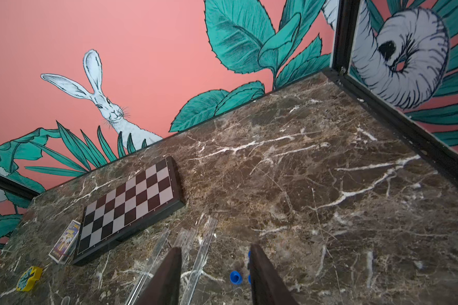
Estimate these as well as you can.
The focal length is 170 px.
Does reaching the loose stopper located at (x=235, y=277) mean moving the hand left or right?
That's right.

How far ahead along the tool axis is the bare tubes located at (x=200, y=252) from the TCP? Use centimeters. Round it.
15 cm more.

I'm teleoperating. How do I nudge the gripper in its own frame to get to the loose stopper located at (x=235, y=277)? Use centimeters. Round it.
Shift 3 cm right, 19 cm down and 10 cm forward.

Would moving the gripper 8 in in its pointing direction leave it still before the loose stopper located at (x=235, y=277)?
no

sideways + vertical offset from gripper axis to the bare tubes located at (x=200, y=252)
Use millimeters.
The in-plane displacement from the gripper axis to the bare tubes located at (x=200, y=252) amounts to 24 mm left and 212 mm down.

